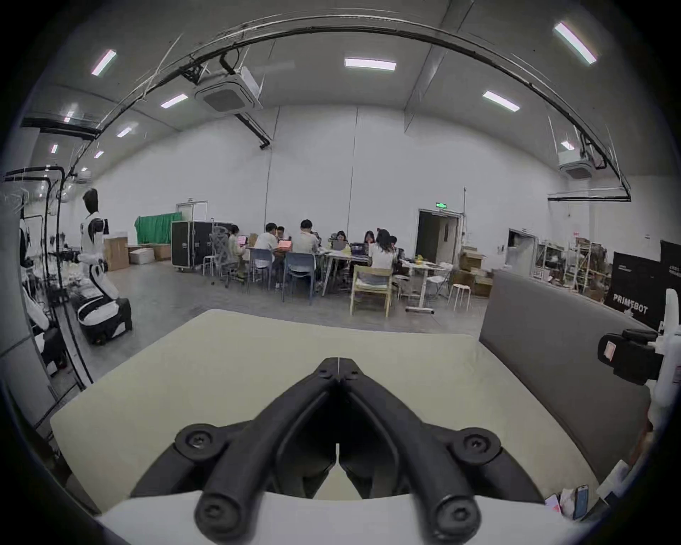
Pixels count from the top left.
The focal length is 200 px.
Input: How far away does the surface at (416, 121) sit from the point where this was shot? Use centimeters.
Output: Its depth is about 512.5 centimeters.
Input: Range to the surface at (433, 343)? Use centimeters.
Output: About 115.1 centimeters from the camera.
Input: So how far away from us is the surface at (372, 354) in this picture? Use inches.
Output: About 40.2 inches from the camera.
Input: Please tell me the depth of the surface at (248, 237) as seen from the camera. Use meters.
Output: Its depth is about 4.109 meters.
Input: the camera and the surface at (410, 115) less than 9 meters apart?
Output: yes
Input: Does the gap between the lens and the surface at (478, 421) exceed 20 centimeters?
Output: yes
